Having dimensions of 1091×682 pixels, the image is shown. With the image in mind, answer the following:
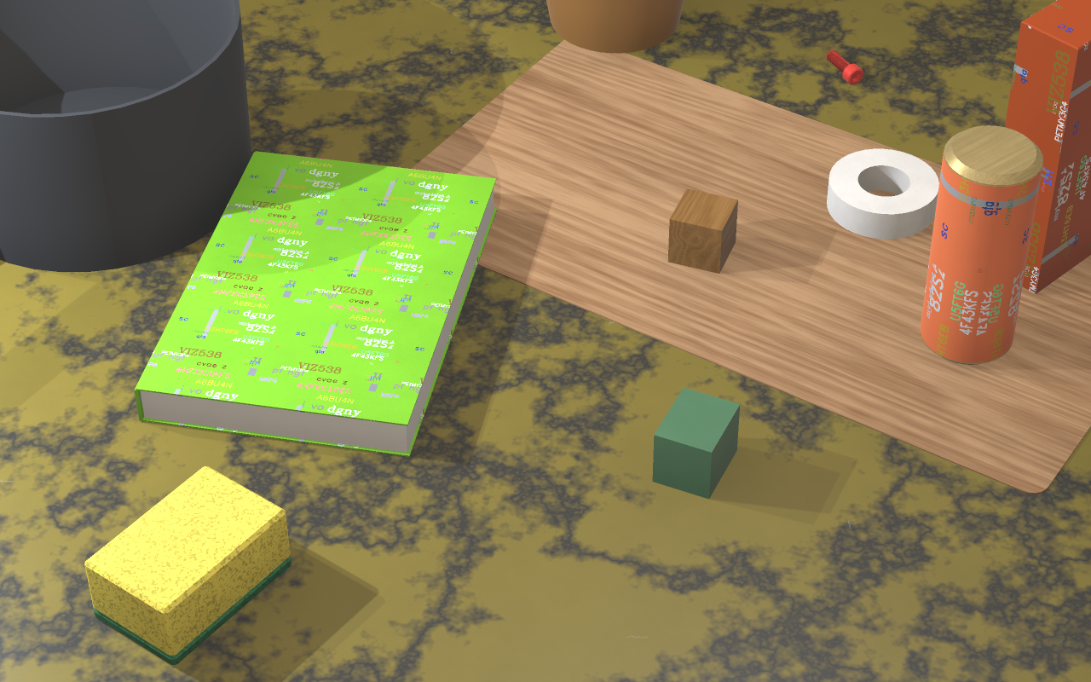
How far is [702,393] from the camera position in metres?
1.218

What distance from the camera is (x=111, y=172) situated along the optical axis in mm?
1311

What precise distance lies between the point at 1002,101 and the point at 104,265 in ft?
1.937

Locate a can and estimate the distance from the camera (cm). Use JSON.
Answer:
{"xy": [980, 243], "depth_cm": 122.4}

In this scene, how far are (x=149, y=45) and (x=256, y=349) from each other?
305mm

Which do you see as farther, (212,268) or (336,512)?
(212,268)

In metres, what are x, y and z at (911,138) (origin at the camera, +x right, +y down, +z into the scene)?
(0.235, -0.130, 1.454)

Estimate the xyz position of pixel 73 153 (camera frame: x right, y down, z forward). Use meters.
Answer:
(-0.271, -0.107, 1.297)

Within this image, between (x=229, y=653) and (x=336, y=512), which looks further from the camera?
(x=336, y=512)

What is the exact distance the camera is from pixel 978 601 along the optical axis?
3.768 feet

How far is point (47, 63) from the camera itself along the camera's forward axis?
1.474 metres

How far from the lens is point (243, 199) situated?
1.368m

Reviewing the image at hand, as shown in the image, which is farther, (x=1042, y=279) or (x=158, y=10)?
(x=158, y=10)

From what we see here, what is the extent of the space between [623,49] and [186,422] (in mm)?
445

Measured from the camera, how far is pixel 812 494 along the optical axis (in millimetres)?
1208

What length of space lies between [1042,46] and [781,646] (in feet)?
1.204

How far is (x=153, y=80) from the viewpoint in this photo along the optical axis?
4.891 feet

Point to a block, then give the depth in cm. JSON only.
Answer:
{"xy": [695, 442], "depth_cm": 118.9}

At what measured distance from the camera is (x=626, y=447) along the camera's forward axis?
1236 millimetres
